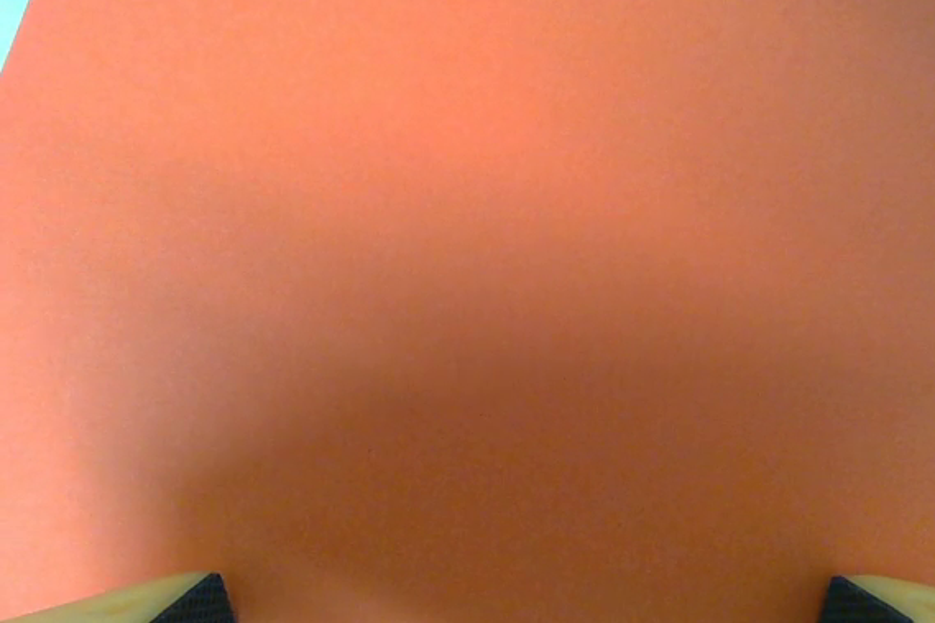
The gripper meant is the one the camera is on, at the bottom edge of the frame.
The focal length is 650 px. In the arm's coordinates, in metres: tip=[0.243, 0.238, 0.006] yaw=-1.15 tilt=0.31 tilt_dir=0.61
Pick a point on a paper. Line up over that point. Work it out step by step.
Paper: pixel (526, 288)
Spot straight below the gripper: (530, 604)
Offset right in the picture ≈ 0.000 m
Offset up in the picture ≈ 0.045 m
Picture right, in the arm's axes = (cos(yaw), sin(yaw)) = (cos(-1.15), sin(-1.15)) = (0.408, -0.913)
Picture up, in the arm's axes = (-sin(yaw), cos(yaw)) = (0.913, 0.408)
Move = offset right · picture right + offset up · picture up = 0.000 · (0.408, -0.913) + 0.045 · (0.913, 0.408) = (0.041, 0.018) m
New position = tip + move = (0.243, 0.238) + (0.041, 0.018) = (0.284, 0.256) m
Distance to move = √(0.041² + 0.018²) = 0.045 m
Lined up before the move (within 0.02 m)? 0.045 ≥ 0.02, so no
